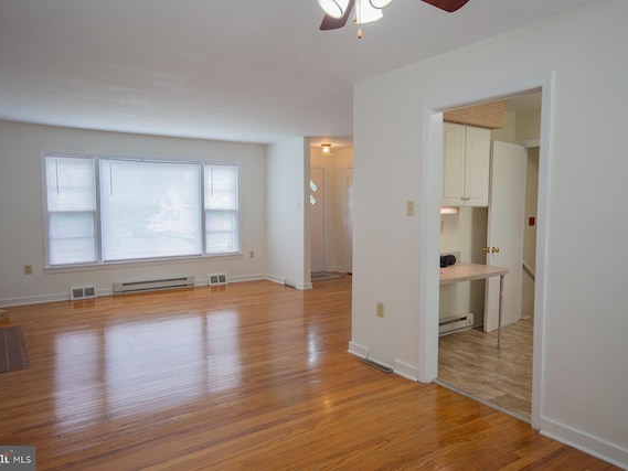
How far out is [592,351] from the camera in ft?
7.39

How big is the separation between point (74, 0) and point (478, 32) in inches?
89.5

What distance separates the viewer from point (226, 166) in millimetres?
7256

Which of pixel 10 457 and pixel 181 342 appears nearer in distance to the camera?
pixel 10 457

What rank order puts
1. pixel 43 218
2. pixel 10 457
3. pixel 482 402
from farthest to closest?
pixel 43 218
pixel 482 402
pixel 10 457

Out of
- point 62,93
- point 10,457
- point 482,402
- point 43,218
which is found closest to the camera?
point 10,457

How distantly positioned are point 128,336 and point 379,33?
371 cm

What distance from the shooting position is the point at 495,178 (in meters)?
4.41

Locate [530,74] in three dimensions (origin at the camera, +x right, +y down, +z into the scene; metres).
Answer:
(1.26, -0.94, 2.44)

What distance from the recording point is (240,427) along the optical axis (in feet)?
8.32

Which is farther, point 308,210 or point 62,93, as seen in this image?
point 308,210

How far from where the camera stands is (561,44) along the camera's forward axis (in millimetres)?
2306

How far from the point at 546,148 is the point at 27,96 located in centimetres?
456

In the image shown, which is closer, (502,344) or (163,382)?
(163,382)

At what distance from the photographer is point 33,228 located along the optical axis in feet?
18.6

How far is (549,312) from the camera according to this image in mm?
2427

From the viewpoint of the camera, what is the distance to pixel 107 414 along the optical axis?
107 inches

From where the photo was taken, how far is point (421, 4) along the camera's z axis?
219cm

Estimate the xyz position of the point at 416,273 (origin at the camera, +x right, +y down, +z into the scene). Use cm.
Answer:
(78, 29, 318)

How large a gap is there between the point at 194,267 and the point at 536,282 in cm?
563

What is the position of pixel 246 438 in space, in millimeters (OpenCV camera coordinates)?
(-390, 1175, 2413)

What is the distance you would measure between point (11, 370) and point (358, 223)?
3.14 m

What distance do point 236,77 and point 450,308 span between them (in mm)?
3146
